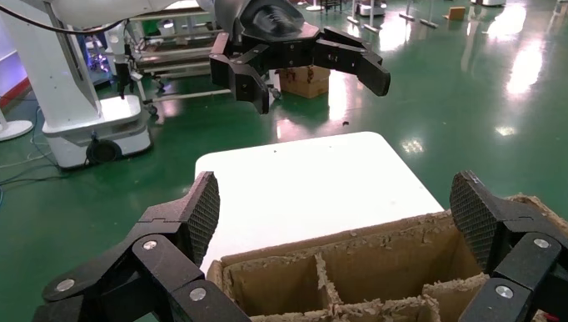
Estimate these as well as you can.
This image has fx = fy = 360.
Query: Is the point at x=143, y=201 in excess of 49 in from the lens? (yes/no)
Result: Yes
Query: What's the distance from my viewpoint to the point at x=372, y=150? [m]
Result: Roughly 1.05 m
